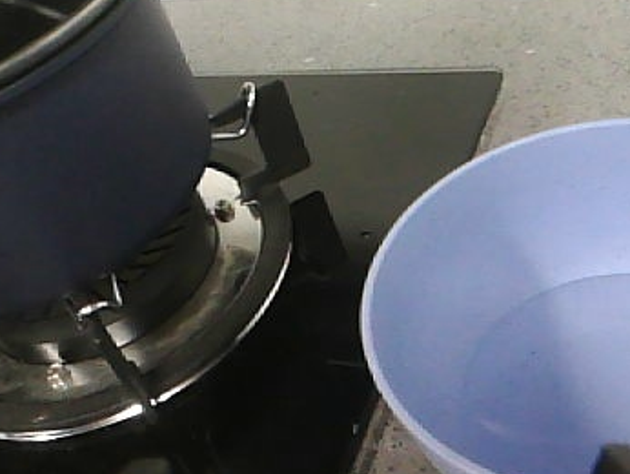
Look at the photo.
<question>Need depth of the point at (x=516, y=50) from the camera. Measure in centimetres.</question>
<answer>Approximately 48.0 cm.</answer>
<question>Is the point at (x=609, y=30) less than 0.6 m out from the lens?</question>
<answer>Yes.</answer>
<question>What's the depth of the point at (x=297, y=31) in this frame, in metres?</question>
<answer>Approximately 0.563 m.</answer>
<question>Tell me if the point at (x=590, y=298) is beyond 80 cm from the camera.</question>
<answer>No.</answer>
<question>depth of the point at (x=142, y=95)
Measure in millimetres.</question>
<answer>Approximately 316 mm.</answer>
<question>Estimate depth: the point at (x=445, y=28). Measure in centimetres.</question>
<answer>Approximately 51.6 cm.</answer>
